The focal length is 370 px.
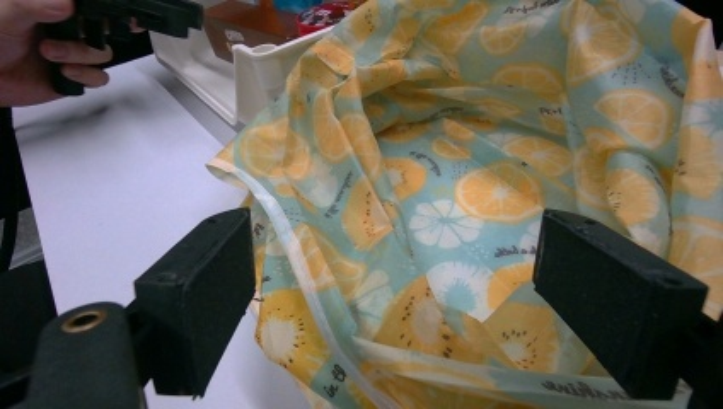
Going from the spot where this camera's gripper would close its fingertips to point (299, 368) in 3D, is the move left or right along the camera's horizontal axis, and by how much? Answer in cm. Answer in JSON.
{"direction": "left", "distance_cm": 3.0}

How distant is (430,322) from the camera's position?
10.9 cm

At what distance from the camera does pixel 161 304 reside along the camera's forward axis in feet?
0.212

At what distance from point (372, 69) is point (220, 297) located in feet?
0.633

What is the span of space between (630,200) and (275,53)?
21.0cm

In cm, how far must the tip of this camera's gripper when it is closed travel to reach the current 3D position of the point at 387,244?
5.5

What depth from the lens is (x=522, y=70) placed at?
0.773 ft

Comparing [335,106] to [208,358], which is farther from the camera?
[335,106]

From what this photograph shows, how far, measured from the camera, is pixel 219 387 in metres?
0.166

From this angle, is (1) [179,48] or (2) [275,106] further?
(1) [179,48]

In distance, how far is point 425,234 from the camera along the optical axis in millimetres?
216

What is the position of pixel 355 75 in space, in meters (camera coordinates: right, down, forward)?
(-0.003, -0.079, 0.229)

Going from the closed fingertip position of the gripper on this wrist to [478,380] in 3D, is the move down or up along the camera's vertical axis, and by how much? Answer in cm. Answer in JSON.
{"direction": "down", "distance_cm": 4.0}

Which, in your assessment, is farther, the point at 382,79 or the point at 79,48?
the point at 79,48

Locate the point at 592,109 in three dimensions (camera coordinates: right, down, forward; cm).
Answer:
(11.1, -4.5, 17.7)

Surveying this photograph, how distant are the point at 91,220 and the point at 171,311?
250 millimetres

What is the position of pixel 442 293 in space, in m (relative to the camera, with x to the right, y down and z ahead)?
(0.041, 0.046, 0.187)

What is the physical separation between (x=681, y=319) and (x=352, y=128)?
0.579 ft

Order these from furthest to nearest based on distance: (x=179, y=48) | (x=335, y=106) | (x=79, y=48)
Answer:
1. (x=179, y=48)
2. (x=79, y=48)
3. (x=335, y=106)

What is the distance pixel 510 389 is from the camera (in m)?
0.096

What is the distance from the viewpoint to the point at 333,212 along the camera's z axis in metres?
0.198

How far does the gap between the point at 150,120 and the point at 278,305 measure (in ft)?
0.963

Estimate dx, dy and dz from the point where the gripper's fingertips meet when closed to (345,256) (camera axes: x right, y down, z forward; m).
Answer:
(-0.016, 0.017, 0.056)

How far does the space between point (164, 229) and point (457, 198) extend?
19.3 centimetres

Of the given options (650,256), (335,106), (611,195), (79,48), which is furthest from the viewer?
(79,48)

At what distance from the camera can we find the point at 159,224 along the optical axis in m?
0.250

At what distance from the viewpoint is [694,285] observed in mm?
62
